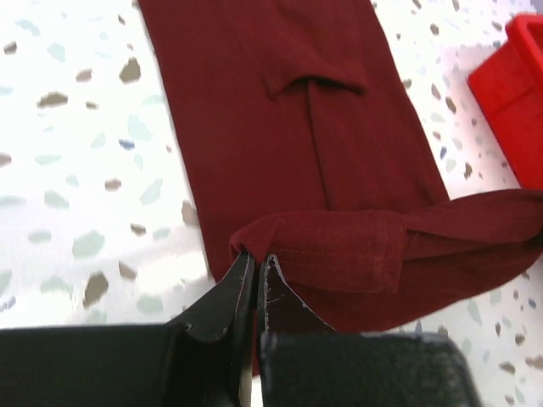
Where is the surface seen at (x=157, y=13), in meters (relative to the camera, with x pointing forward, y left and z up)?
(0.273, 0.100, 0.160)

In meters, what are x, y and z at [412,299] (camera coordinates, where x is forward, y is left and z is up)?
(0.223, -0.092, -0.063)

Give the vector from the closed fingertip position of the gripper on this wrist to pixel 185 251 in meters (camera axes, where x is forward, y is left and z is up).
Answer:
(0.074, 0.053, -0.006)

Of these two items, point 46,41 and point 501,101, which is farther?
point 501,101

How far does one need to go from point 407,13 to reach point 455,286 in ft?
1.12

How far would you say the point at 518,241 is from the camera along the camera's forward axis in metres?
0.20

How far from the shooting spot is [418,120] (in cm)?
32.8

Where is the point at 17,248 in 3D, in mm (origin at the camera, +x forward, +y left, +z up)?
(191, 152, -24)

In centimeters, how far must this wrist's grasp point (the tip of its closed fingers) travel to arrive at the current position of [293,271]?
3.1

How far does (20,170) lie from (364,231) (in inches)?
8.33

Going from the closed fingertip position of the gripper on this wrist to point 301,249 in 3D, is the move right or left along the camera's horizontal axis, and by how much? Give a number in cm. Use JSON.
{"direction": "right", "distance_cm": 2.0}

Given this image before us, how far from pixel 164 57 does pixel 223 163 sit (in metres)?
0.10

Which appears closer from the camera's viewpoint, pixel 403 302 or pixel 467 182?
pixel 403 302

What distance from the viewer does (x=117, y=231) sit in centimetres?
21.2

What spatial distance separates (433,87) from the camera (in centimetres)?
36.9

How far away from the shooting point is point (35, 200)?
20.2cm

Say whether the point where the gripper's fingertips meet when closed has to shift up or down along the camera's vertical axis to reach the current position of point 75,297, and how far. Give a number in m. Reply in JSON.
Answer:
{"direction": "down", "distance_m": 0.029}

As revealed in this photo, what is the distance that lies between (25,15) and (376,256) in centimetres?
29.4

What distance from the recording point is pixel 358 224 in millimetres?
173

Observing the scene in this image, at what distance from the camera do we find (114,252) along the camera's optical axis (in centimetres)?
20.8

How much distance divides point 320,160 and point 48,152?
19.5 cm

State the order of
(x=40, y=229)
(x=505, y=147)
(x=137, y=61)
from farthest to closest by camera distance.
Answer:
(x=505, y=147) > (x=137, y=61) > (x=40, y=229)

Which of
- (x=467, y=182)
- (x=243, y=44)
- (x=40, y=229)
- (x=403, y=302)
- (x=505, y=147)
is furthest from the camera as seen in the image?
(x=505, y=147)

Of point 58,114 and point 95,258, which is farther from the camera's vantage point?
point 58,114

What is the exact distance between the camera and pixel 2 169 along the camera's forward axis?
7.95 inches

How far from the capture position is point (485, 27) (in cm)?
44.9

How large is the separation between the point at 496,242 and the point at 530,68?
22.7 centimetres
